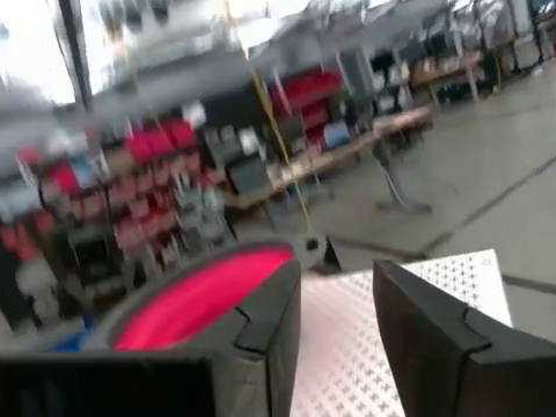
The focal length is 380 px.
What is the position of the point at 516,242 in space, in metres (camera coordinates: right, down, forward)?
(1.382, 0.198, 2.073)

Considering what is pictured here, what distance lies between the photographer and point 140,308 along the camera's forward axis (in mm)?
399

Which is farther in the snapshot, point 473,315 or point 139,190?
point 139,190

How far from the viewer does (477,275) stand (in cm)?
33.2

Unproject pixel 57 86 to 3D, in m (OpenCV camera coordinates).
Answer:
(-2.326, -1.293, 4.062)

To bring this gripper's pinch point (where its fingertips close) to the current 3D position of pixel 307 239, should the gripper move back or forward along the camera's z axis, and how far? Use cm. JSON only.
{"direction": "forward", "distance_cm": 25.8}

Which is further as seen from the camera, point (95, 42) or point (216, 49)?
point (216, 49)

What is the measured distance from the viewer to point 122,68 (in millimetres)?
4414

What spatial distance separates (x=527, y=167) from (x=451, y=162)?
955 millimetres

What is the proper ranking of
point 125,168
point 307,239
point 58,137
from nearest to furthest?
point 307,239
point 125,168
point 58,137

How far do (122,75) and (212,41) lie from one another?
3.794 feet

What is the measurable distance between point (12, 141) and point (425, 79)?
528.2 cm

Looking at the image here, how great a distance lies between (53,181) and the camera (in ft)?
7.540

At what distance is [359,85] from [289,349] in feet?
17.904

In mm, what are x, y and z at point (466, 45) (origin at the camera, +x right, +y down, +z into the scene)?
(2762, -2384, 5283)

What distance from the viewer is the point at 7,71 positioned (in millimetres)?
3884

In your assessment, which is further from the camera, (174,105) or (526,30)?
(526,30)

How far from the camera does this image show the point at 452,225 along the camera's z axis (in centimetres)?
260.0

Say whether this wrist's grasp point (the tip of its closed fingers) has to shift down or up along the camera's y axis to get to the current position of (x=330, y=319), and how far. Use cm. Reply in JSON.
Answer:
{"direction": "down", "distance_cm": 9.0}

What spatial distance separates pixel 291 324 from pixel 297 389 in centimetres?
24.7

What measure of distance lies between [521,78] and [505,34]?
757 mm

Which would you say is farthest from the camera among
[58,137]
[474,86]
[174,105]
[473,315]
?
[474,86]

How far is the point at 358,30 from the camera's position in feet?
16.950

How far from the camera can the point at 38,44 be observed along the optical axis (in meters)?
3.886

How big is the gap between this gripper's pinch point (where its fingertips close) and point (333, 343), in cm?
24.6

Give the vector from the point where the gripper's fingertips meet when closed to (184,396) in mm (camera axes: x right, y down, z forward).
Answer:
(-26, -1, -73)

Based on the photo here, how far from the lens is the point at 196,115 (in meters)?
4.704
